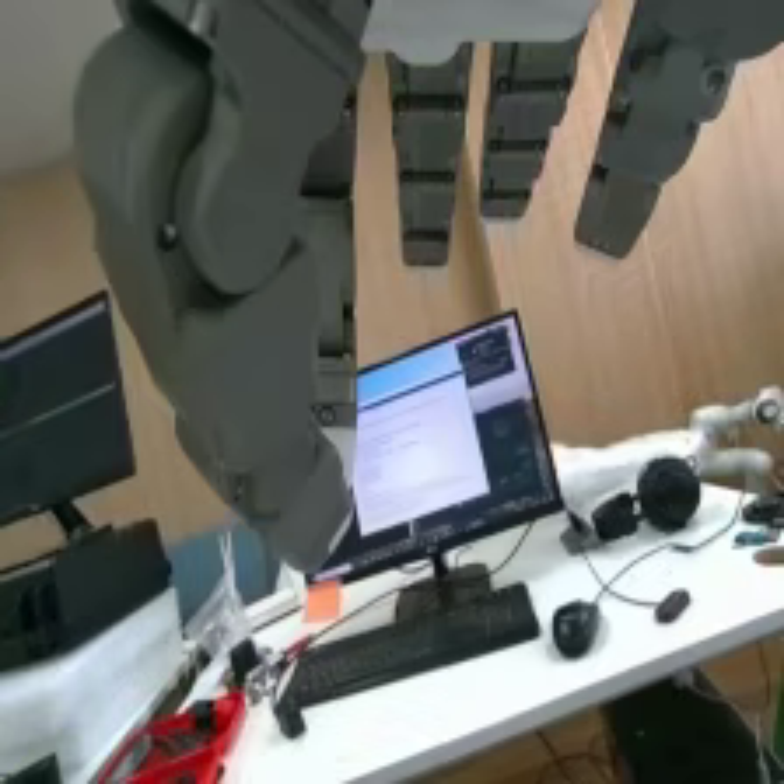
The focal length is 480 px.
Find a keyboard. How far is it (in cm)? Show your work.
Position in the image: (498, 617)
Opposite edges: (288, 686), (532, 609)
Size in the image = √((532 − 288)² + (686 − 609)²) = 256 px
Physical size ≈ 42.6 cm
Distance from the camera = focal length × physical size ÷ size in the image = 480 × 42.6 ÷ 256 = 79.9 cm
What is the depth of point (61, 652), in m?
0.90
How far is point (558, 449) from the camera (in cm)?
104.9
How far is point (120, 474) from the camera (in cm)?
104.0
